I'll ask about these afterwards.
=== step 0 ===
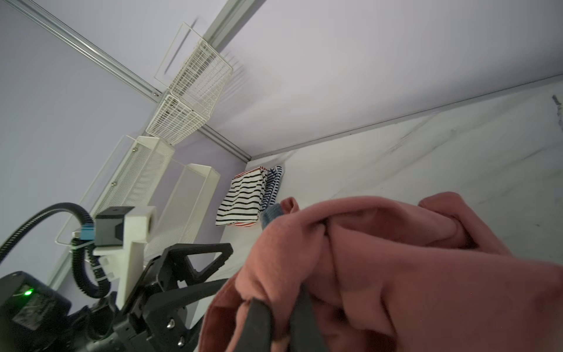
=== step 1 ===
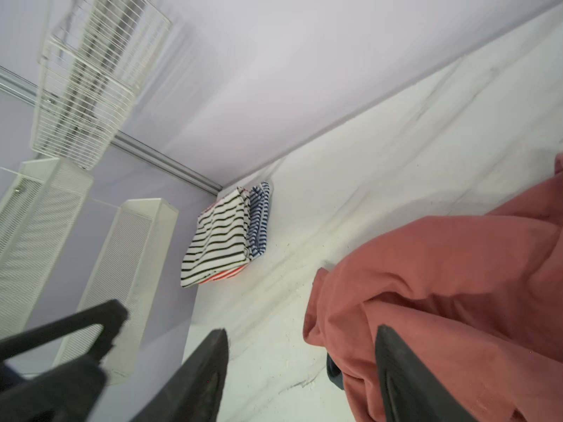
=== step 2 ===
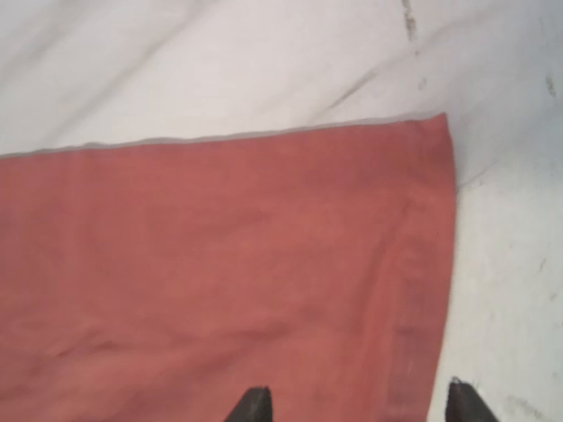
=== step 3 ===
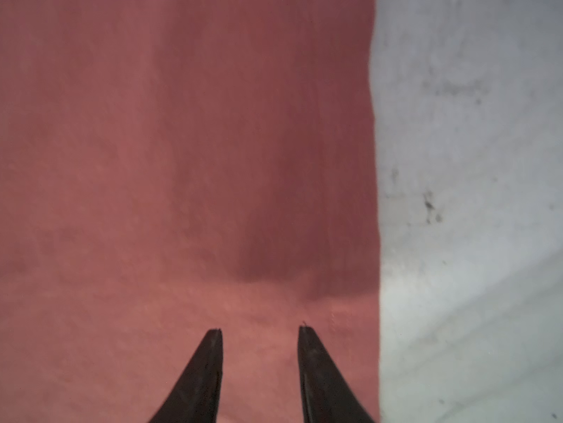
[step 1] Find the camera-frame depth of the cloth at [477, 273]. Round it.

~0.22 m

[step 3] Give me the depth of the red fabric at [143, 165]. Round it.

~0.10 m

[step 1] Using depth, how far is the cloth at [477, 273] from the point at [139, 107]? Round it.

~0.67 m

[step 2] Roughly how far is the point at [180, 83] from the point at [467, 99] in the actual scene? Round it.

~0.15 m

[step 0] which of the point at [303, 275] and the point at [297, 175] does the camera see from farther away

the point at [297, 175]

